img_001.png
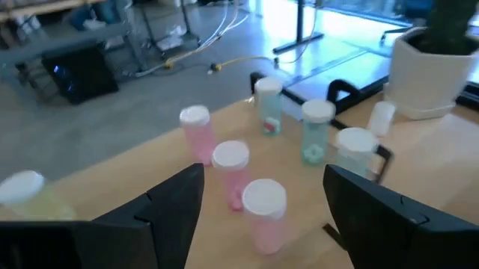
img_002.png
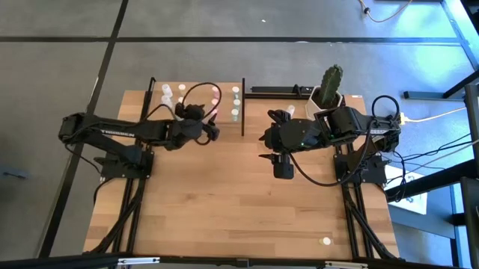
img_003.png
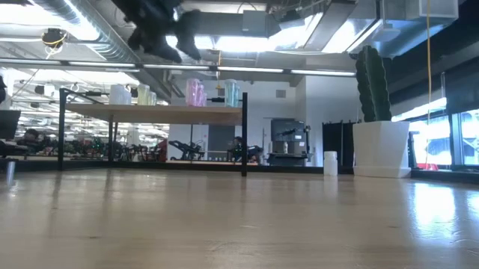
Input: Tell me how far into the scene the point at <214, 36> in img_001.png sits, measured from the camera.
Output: 11.4 ft.
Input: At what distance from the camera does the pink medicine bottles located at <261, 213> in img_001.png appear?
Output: 0.5 ft.
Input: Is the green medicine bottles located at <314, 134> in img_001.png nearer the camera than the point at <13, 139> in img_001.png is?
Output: Yes.
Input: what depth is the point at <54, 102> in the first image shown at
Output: 8.2 ft.
